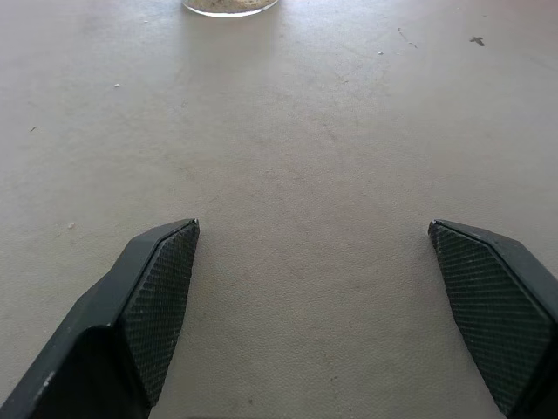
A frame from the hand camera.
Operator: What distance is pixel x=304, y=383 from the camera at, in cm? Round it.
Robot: 8 centimetres from the camera.
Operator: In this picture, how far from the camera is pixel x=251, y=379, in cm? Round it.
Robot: About 8 centimetres from the camera.
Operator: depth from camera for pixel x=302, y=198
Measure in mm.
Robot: Its depth is about 112 millimetres.
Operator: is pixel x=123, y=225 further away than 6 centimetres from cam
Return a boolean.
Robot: True
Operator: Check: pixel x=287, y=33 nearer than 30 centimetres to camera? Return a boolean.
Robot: True
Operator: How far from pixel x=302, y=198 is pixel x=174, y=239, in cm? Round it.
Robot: I get 5 centimetres.
